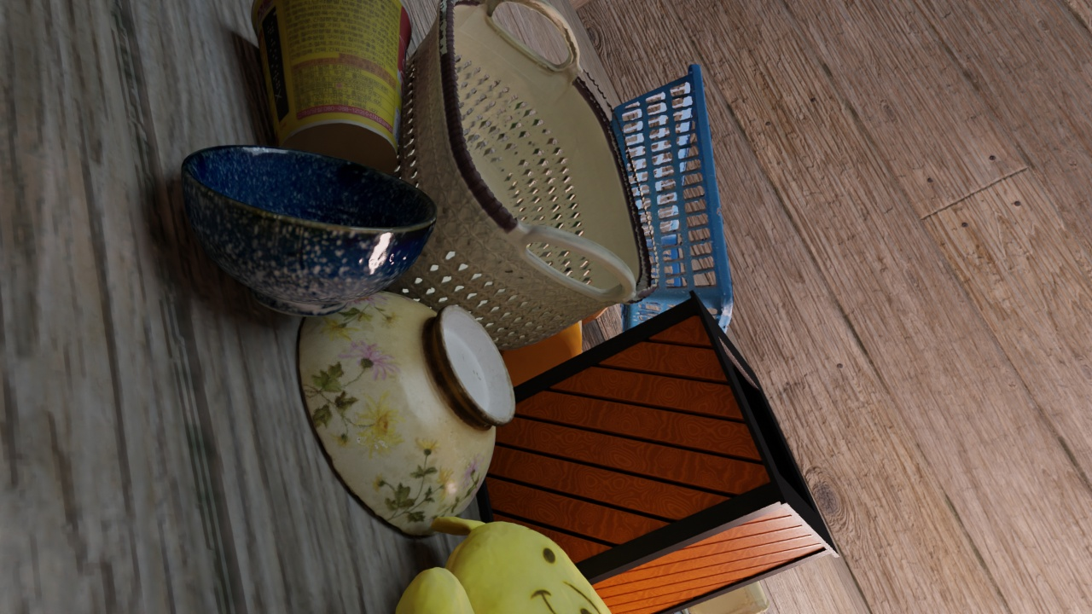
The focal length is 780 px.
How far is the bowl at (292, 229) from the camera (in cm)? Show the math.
Edges: (182, 189), (432, 231)
Physical size ≈ 12.1 cm
Size in the image = √((432 - 182)² + (231 - 189)²) = 254 px
Distance from the camera = focal length × physical size / size in the image = 780 × 12.1 / 254 = 37.2 cm
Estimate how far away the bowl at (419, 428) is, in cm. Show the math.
Edges: (407, 298), (407, 535)
Physical size ≈ 13.0 cm
Size in the image = 535 - 298 = 237 px
Distance from the camera = focal length × physical size / size in the image = 780 × 13.0 / 237 = 42.8 cm
